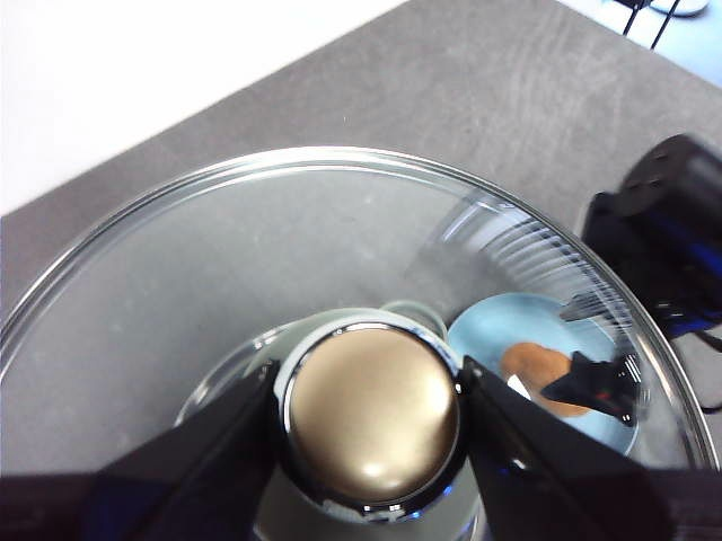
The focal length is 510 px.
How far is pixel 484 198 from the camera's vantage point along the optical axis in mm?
225

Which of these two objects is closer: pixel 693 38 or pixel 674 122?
pixel 674 122

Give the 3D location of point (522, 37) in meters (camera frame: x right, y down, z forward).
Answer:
(0.260, -0.396, 0.871)

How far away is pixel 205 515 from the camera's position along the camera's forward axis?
0.293 feet

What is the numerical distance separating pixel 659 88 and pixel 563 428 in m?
0.882

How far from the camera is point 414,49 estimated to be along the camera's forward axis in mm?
851

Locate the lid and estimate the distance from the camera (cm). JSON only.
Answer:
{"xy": [227, 259], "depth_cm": 48.0}

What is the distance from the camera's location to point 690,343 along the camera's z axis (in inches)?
22.52

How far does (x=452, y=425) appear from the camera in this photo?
111 mm

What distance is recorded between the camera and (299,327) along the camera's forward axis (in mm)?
142

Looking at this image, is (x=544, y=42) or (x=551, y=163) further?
(x=544, y=42)

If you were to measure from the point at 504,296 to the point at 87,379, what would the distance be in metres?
0.449

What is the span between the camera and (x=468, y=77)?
0.814 metres

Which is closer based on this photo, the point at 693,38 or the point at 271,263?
the point at 271,263

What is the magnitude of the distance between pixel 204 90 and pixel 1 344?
660 mm

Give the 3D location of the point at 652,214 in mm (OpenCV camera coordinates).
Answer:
(161, -32, 293)

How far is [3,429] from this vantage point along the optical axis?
1.650 feet

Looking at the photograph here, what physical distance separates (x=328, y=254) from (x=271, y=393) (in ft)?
1.442
